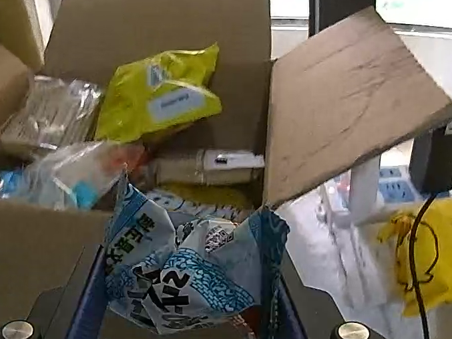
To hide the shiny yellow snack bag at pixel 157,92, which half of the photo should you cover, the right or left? left
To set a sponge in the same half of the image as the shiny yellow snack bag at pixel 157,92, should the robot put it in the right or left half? left
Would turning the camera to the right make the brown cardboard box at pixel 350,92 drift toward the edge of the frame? no
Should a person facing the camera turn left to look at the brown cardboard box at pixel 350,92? yes
